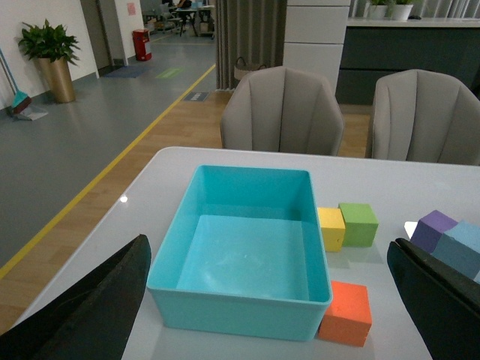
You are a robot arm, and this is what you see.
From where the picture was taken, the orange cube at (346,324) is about thirty-nine centimetres away.
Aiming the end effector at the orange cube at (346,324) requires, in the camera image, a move down.
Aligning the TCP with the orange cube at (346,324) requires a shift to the right.
